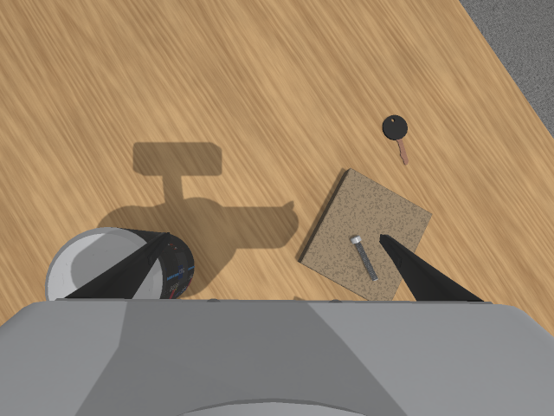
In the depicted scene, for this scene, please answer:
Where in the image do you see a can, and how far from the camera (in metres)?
[109,251], 0.182 metres

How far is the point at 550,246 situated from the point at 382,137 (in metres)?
0.219

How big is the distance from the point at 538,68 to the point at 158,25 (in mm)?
1730

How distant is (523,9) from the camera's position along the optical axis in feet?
4.663

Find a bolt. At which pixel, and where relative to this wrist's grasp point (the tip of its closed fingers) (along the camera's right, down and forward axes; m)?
[364, 256], offset (0.082, 0.031, 0.136)

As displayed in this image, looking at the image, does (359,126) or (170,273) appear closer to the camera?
(170,273)

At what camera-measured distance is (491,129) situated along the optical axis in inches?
13.74

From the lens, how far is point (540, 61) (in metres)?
1.400

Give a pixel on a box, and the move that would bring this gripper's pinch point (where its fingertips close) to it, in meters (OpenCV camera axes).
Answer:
(365, 220), offset (0.086, -0.002, 0.148)

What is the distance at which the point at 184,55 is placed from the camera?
325 millimetres

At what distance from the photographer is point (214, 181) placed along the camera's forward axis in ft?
1.031

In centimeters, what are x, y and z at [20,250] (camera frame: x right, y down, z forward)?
(-23.8, 4.0, 29.1)

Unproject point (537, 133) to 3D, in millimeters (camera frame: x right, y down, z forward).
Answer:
(294, -85, 354)

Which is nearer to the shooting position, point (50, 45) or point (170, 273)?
point (170, 273)

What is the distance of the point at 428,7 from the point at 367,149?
186 mm

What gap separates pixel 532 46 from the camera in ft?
4.608

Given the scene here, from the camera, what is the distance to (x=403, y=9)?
355mm

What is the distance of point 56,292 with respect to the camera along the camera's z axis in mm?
177

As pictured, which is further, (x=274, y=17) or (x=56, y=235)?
(x=274, y=17)

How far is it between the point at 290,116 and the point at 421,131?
144mm

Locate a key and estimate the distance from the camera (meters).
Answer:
(396,133), 0.335 meters
